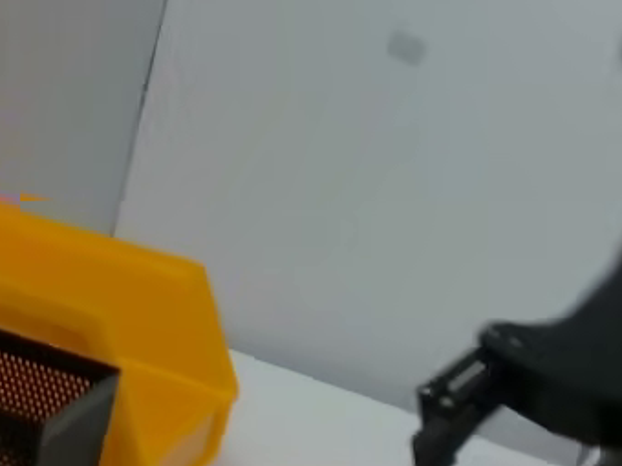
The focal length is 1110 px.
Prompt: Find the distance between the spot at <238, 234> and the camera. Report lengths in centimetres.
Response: 88.4 cm.

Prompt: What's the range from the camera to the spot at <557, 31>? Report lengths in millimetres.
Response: 821 mm.

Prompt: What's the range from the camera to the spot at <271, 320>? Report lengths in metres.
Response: 0.887 m.

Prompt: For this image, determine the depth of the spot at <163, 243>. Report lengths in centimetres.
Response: 89.6 cm.

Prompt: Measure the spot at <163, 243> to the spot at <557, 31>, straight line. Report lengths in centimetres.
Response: 34.4 cm.

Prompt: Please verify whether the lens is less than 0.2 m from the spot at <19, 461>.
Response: No.

